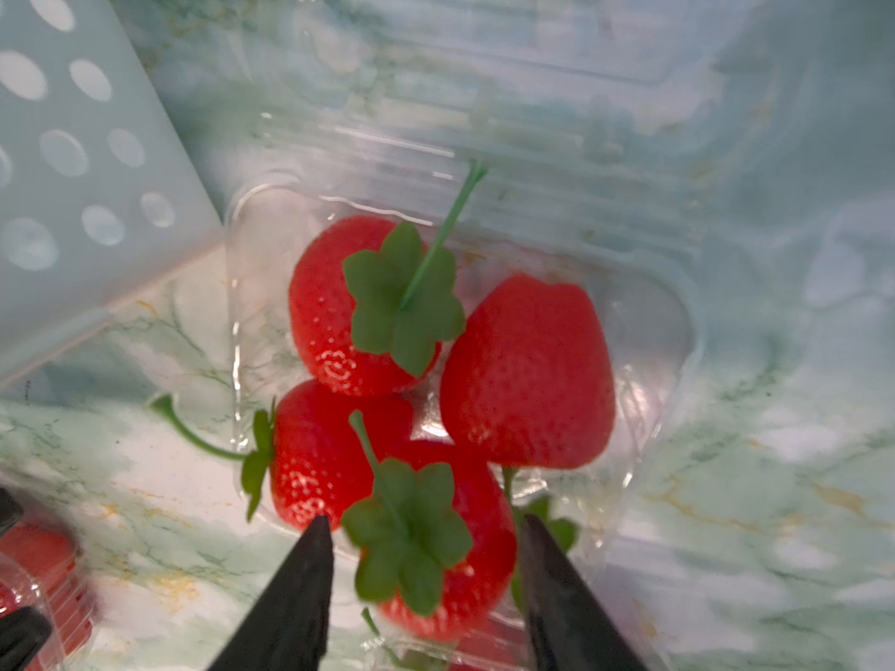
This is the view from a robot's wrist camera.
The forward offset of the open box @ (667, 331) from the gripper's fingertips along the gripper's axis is 3.3 cm.
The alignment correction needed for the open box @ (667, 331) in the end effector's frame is 6.6 cm right and 3.2 cm up.
